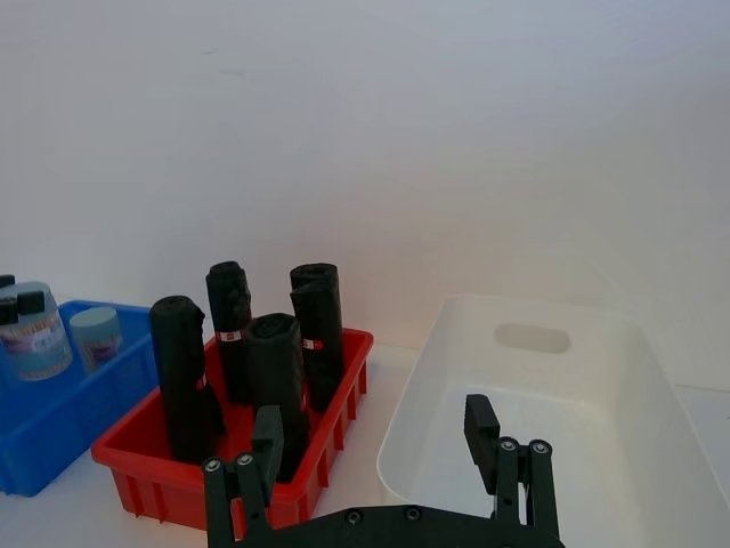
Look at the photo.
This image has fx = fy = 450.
The surface at (347, 174) from the surface at (70, 275), distance in metres? Digits only. -> 0.525
Need the closer of the surface at (70, 275) and the surface at (347, 174) to the camera. -> surface at (347, 174)
Between the surface at (151, 385) and the surface at (100, 494), which is nearer the lens? -> surface at (100, 494)
Can you tell if the surface at (667, 428) is closer to the camera than the surface at (373, 394)? -> yes
The surface at (151, 385) and the surface at (667, 428): distance in metres? Digits only. -> 0.509
What's the depth of the surface at (459, 61) in this frame in metres? Digits only. -> 0.467
Between the surface at (459, 61) and the surface at (100, 494), how far is it in metres? Digits only. -> 0.539
